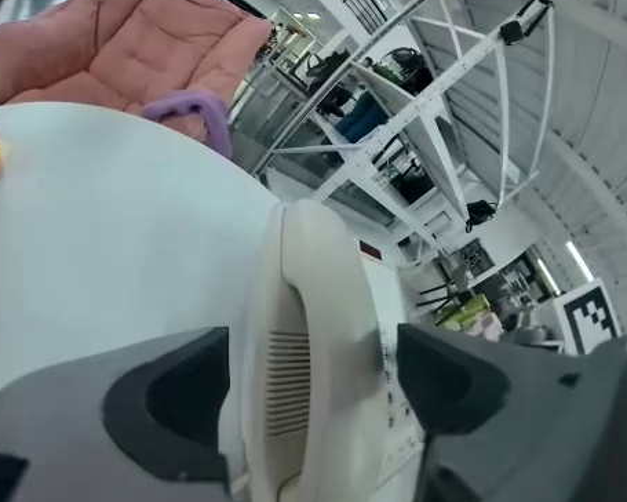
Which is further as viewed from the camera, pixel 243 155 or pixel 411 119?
pixel 243 155

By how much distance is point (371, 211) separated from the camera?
238.5 centimetres

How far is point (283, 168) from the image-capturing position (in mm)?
1359

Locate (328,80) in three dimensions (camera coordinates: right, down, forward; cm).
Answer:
(8.4, -90.7, 88.7)

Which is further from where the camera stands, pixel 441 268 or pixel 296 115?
pixel 441 268

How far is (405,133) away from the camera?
1081 millimetres

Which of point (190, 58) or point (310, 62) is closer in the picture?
point (190, 58)

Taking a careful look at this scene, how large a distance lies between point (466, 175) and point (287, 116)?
209.2 centimetres

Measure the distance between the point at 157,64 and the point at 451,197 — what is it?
201.0cm

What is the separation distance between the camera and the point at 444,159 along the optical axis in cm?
85.5

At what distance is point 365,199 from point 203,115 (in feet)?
6.595

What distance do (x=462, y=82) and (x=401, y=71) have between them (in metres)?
0.755

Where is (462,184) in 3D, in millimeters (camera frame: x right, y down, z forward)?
(1761, -741, 2048)

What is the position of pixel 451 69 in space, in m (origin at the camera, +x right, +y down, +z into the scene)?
(0.483, -0.605, 0.470)

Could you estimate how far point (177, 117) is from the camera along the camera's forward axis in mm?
318

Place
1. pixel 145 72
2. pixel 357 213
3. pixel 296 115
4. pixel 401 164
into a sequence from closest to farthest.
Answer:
pixel 145 72 < pixel 401 164 < pixel 296 115 < pixel 357 213

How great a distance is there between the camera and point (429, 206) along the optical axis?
233.4cm

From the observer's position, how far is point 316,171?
152.3cm

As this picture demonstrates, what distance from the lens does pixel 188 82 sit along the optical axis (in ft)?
1.612

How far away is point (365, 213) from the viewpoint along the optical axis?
7.733 ft

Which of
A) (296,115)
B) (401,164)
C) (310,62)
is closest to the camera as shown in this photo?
(401,164)

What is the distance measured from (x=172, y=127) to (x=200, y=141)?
65 millimetres

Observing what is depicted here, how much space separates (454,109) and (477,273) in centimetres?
442.8
